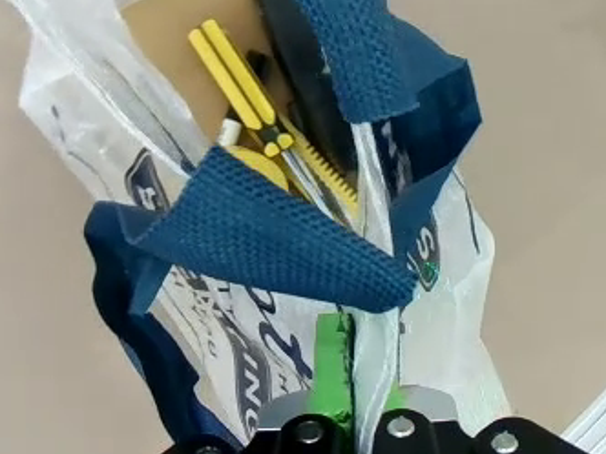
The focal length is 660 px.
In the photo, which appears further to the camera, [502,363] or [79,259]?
[502,363]

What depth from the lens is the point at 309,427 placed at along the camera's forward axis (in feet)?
0.368

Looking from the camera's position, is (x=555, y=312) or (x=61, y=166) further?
(x=555, y=312)

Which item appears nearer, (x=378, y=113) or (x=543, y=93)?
(x=378, y=113)

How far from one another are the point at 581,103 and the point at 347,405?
14.41 inches

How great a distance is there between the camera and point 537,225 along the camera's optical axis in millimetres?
428

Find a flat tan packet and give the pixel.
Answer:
(179, 31)

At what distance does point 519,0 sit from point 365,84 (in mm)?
328

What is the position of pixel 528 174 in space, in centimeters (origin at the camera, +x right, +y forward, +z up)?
(15.0, 41.9, 3.5)

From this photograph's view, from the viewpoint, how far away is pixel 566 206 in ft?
1.410

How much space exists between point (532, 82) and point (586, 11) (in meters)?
0.068

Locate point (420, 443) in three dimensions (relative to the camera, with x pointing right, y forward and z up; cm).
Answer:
(1.9, 10.3, -3.6)

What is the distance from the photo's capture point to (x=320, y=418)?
4.51 inches

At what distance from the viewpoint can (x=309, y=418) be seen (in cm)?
11.5

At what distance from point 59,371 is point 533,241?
0.324 m

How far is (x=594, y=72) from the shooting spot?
0.413 m

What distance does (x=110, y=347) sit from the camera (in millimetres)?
394

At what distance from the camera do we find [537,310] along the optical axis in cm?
44.2
